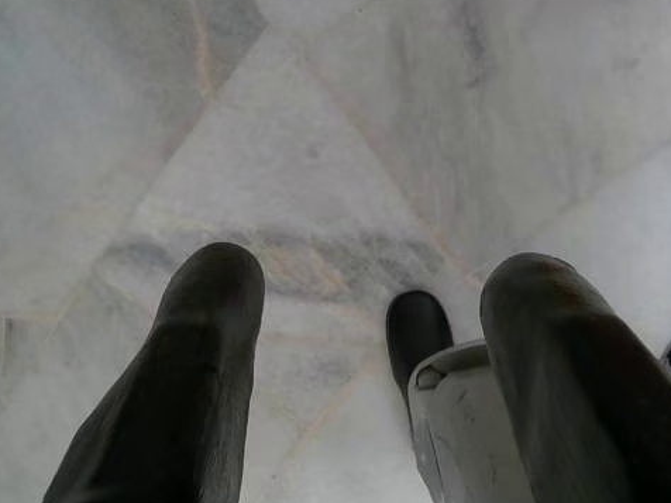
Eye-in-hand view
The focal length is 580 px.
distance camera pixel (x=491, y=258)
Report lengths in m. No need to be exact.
I'd say 0.64 m.
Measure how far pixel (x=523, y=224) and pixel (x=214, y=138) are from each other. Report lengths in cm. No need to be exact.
Estimated: 36 cm.
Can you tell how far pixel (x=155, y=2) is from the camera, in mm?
It's about 671 mm away.
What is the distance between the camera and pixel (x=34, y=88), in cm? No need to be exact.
Close to 69 cm.
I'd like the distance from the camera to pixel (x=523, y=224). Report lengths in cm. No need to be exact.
It's roughly 64 cm from the lens.
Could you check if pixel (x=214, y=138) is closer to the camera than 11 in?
no
